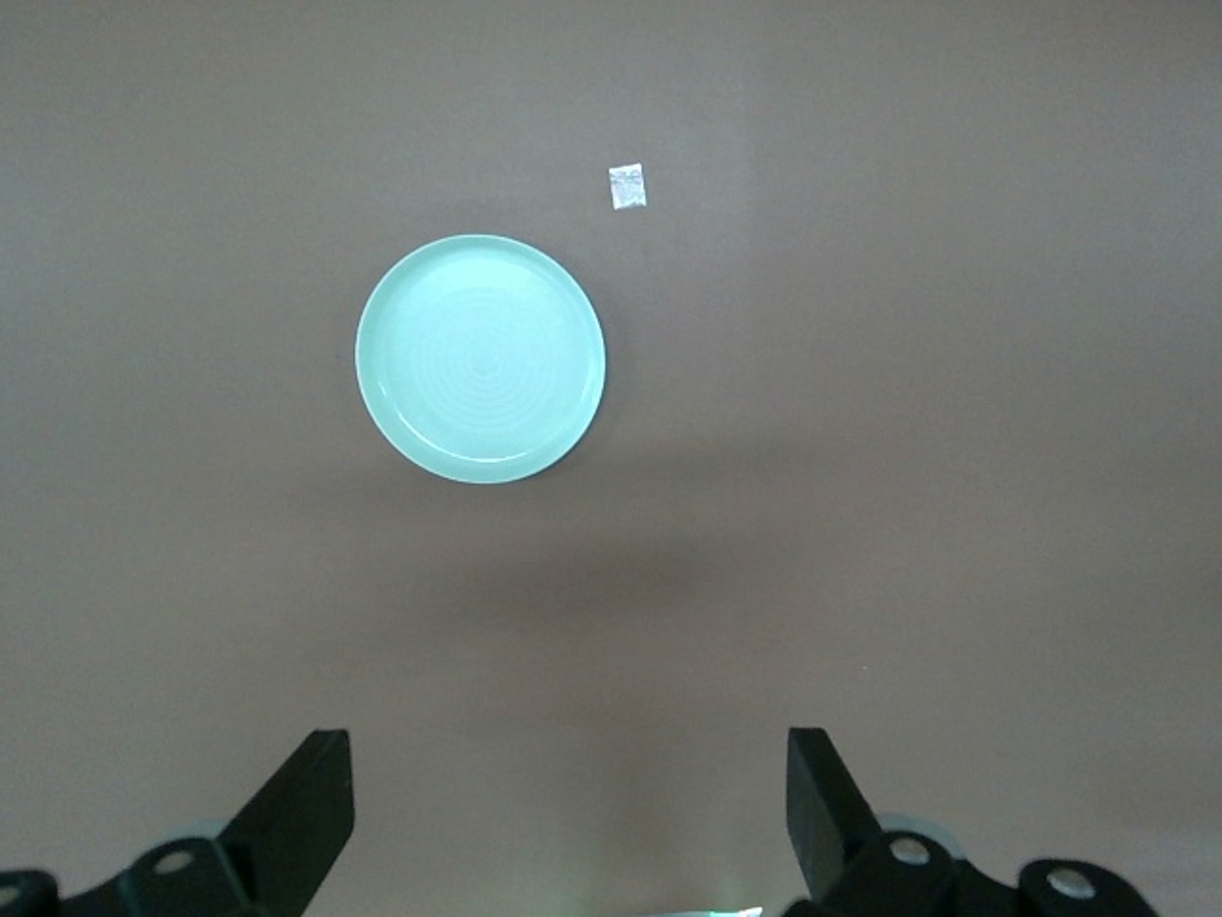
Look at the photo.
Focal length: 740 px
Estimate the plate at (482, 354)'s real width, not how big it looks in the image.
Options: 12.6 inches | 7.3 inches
7.3 inches
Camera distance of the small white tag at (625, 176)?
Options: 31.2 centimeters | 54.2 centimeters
54.2 centimeters
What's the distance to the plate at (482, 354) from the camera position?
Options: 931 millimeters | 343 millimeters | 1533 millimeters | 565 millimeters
565 millimeters
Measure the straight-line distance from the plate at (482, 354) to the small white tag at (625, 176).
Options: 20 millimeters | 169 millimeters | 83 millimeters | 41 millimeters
169 millimeters
